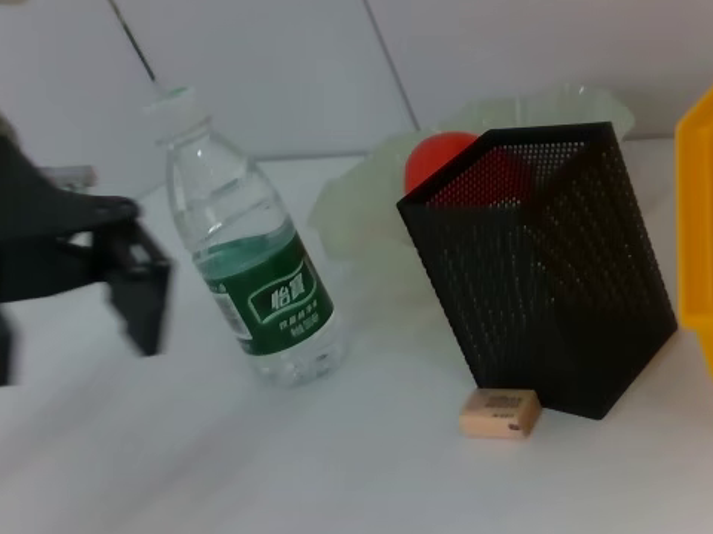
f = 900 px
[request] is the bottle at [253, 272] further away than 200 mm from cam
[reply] Yes.
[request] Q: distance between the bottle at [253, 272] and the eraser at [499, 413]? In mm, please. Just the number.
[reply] 159
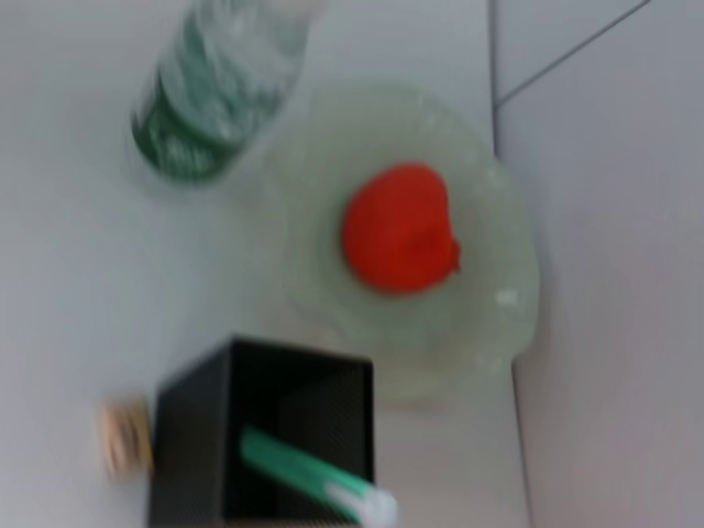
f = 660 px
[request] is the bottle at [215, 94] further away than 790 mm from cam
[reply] No.
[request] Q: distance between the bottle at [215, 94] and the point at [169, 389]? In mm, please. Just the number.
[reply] 151
